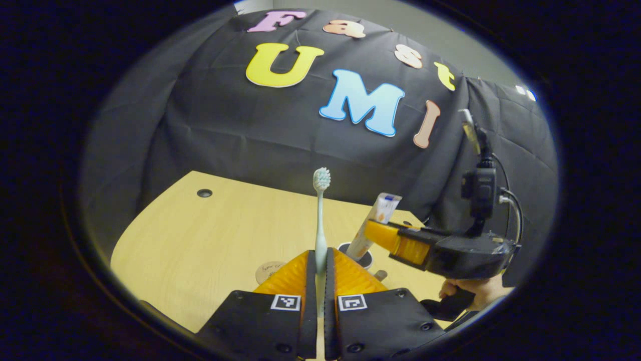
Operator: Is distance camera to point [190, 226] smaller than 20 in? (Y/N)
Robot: Y
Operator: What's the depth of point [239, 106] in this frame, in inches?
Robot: 22.9
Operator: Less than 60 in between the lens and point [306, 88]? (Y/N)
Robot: Y
